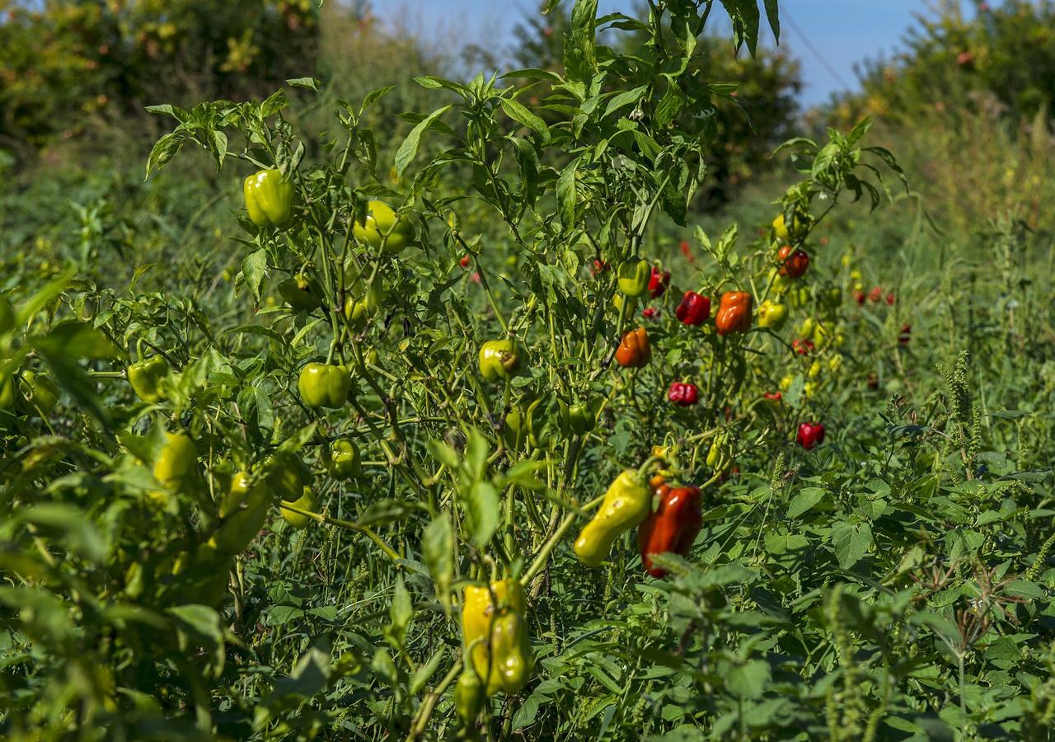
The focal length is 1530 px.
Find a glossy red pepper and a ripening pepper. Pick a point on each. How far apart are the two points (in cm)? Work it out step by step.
Glossy red pepper: at (670, 523), depth ≈ 146.3 cm
Ripening pepper: at (497, 636), depth ≈ 133.1 cm
Offset in the image plane ≈ 18.4 cm
Depth offset = 146.3 - 133.1 = 13.2 cm
Total distance = √(offset in the image plane² + depth offset²) = √(18.4² + 13.2²) = 22.6 cm
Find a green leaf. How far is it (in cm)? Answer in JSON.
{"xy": [414, 140], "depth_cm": 158.5}
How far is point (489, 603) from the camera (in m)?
1.344
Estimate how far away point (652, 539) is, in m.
1.475
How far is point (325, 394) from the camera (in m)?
1.529
